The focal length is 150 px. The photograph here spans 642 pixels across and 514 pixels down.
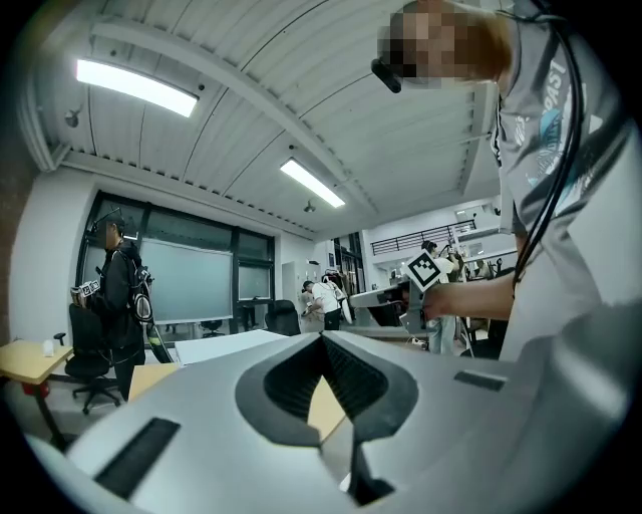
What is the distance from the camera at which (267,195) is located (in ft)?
8.354

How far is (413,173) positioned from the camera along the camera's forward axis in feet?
7.119

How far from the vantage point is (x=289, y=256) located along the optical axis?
3636mm

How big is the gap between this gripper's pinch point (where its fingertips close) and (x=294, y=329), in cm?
193.5

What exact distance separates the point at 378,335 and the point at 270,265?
292.8 centimetres

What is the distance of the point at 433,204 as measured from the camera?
2.729 m

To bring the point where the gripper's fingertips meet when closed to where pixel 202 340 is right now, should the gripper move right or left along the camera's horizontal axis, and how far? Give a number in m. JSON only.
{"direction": "left", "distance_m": 0.527}

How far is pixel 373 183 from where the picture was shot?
2447 mm

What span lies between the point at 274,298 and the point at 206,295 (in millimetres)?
1486

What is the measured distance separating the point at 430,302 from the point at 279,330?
1703 mm

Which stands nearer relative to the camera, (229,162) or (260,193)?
(229,162)

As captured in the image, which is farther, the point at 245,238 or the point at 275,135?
the point at 245,238

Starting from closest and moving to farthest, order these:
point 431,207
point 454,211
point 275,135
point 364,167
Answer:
point 275,135 → point 364,167 → point 431,207 → point 454,211

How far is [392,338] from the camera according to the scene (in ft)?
8.885

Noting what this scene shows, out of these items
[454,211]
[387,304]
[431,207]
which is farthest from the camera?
[454,211]

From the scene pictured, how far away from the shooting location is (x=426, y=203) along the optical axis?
2.817m

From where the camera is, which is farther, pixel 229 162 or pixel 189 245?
pixel 189 245

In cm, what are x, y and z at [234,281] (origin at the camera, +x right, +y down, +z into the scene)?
(-172.5, 49.2, 270.9)

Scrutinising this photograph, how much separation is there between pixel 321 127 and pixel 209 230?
8.770 ft

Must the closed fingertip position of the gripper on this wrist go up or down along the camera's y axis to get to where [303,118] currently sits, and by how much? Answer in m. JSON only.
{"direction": "up", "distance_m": 1.524}

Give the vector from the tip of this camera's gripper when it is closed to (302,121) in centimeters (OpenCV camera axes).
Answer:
(-21.9, -150.6, 119.3)

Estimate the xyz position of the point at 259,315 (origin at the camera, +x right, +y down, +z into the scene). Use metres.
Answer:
(-1.380, 1.304, 3.065)

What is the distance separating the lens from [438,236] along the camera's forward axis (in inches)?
217.61

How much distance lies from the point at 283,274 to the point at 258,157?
7.626 feet

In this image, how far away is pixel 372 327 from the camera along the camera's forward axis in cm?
339.9

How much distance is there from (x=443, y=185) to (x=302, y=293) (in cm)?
375.2

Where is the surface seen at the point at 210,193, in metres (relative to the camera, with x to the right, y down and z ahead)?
(-1.950, -1.107, 2.171)
